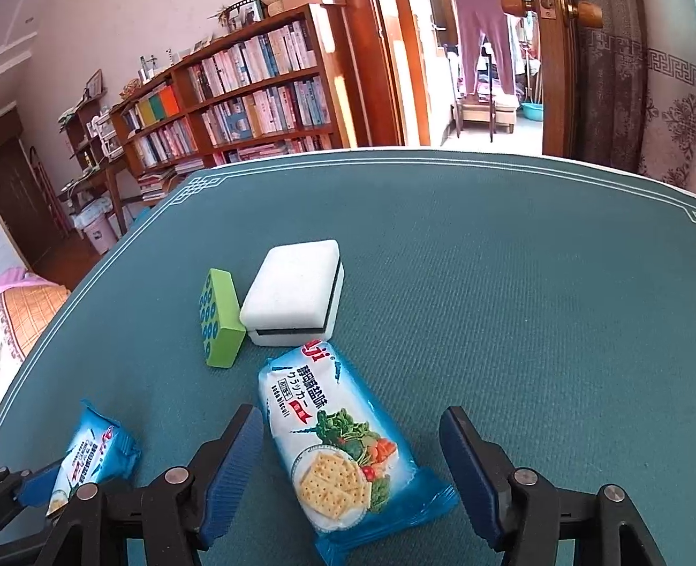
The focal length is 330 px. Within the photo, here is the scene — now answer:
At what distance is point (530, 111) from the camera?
2.896 metres

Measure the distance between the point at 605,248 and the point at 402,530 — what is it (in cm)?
21.6

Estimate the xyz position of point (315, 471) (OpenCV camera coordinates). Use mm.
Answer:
(-12, 66, 103)

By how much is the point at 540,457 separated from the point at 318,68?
4.123 ft

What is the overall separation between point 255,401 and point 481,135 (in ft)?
10.392

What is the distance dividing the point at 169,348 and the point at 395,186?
225mm

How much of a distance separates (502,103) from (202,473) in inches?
126.56

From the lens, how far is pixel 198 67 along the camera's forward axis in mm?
1222

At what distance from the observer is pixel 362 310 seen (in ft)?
0.607

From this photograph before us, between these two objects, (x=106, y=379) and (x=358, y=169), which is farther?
(x=358, y=169)

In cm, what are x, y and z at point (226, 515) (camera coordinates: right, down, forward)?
(-3.3, 6.0, 6.6)

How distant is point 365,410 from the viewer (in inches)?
4.57

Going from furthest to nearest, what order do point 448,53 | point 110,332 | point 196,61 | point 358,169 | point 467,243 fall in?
point 448,53
point 196,61
point 358,169
point 110,332
point 467,243

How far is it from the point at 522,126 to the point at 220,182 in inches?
136.29

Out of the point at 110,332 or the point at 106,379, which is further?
the point at 110,332

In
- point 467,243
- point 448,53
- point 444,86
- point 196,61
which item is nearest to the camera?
point 467,243

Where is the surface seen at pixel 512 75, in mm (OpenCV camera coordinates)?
(1148, -1518, 1802)

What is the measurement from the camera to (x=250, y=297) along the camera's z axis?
0.562 feet

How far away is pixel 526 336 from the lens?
0.486 feet

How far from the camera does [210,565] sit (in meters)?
0.093

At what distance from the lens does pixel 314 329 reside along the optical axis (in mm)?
163

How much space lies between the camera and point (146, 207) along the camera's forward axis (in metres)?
2.047

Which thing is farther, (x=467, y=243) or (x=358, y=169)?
(x=358, y=169)
